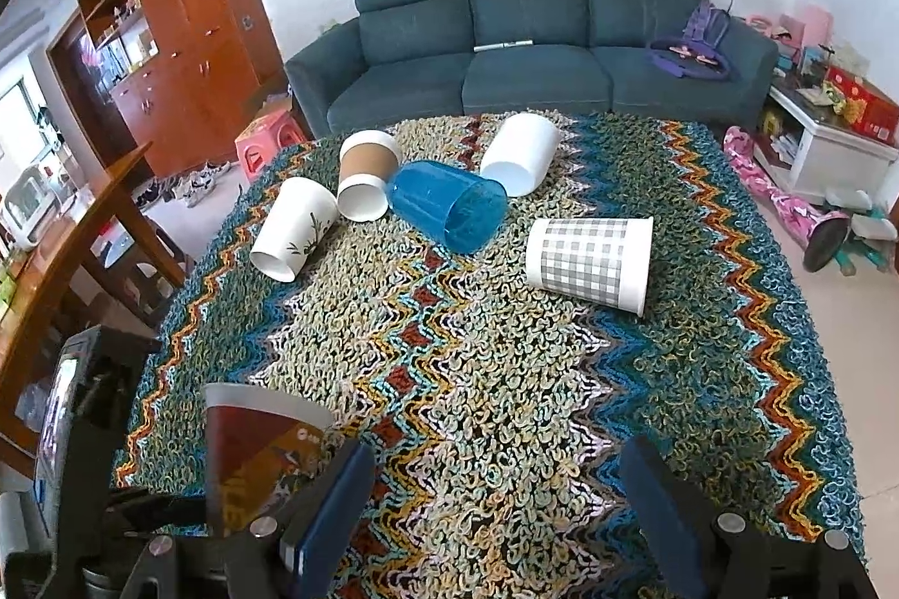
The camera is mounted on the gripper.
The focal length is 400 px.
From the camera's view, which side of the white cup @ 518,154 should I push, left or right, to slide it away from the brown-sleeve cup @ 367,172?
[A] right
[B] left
[B]

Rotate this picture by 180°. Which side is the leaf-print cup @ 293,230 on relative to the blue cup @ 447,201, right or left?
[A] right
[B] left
[A]

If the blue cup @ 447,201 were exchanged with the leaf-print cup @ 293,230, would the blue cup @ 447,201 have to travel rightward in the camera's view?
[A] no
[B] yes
[A]

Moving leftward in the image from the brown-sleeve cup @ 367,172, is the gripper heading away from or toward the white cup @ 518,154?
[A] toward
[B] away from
[B]

